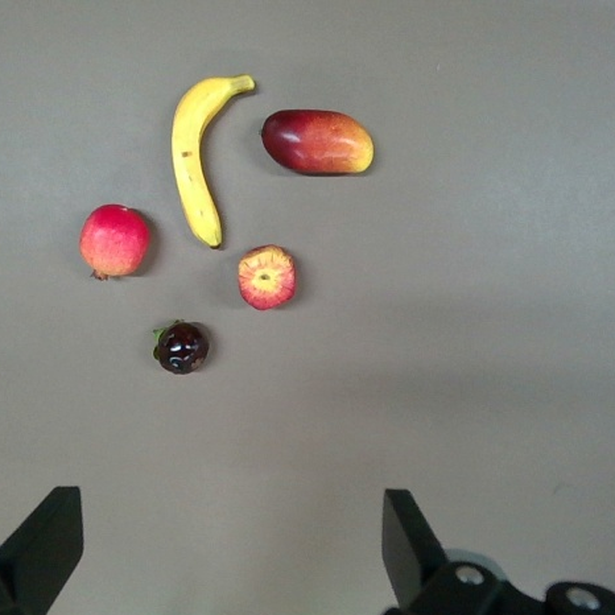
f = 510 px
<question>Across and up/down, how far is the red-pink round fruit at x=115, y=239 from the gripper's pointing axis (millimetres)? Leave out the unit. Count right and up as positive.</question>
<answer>-150, 117</answer>
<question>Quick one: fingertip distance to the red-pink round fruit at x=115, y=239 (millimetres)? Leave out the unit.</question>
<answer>437</answer>
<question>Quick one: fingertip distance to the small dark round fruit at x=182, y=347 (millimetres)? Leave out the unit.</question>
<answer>426</answer>
